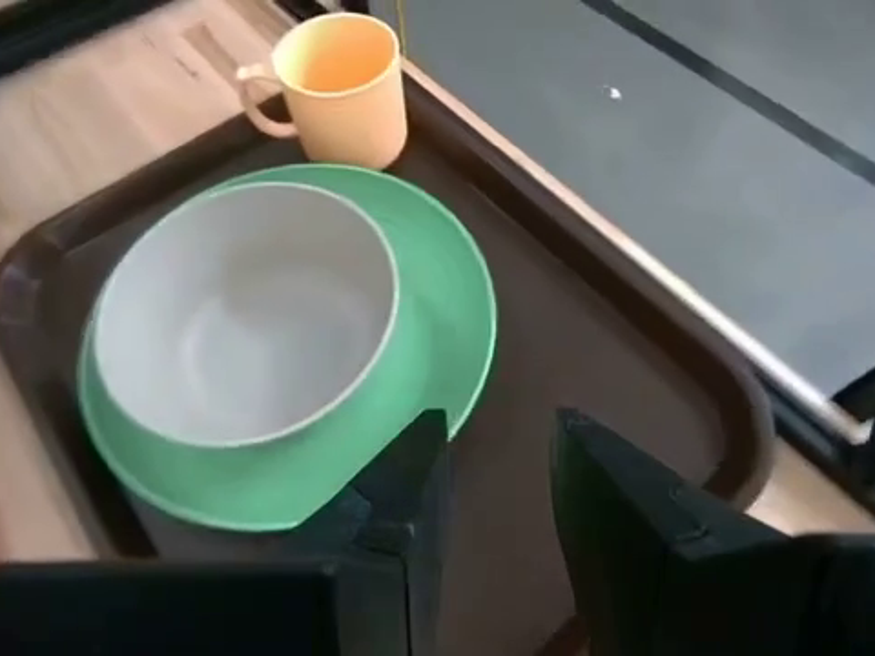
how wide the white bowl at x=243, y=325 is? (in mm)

167 millimeters

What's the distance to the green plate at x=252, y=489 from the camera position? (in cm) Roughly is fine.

34 centimeters

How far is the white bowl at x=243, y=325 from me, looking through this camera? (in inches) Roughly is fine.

15 inches

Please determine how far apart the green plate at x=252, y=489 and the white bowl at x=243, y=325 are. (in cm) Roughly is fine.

11 centimeters

